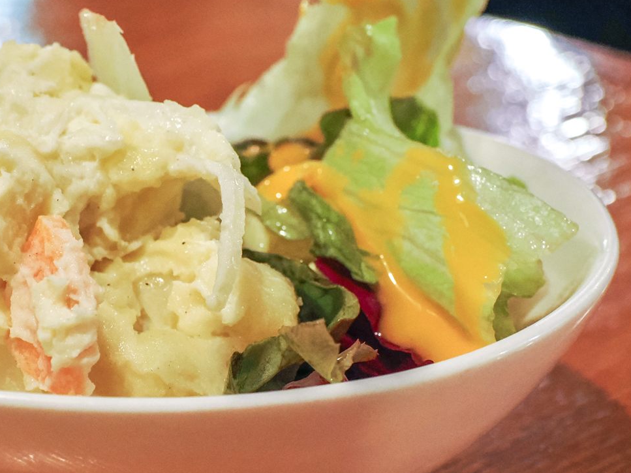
the mashed potato chunk depth from viewpoint (centimeters):
28.0
